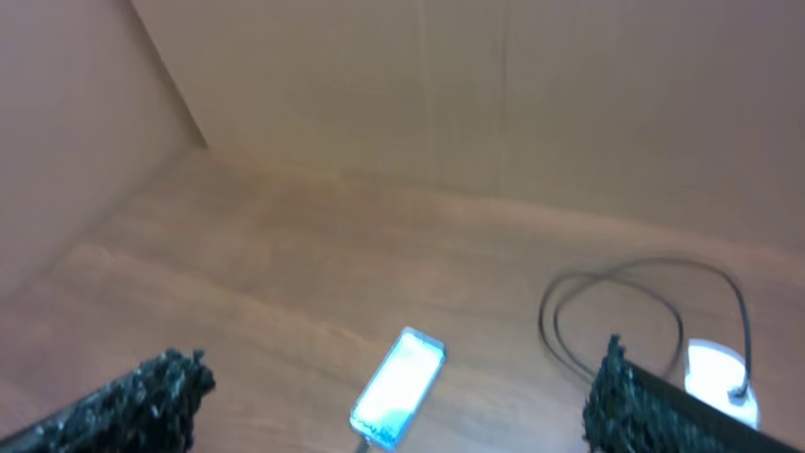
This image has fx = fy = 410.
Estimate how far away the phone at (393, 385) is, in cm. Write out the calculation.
Real size ≈ 7.9 cm
Endpoints: (374, 375), (421, 401)
Size in the image = √((421 - 374)² + (401 - 375)²) = 54 px
Distance from the camera = focal length · real size / size in the image = 410 · 7.9 / 54 = 60.0 cm
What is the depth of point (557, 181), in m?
0.757
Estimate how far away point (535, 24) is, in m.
0.595
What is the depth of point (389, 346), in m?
0.641
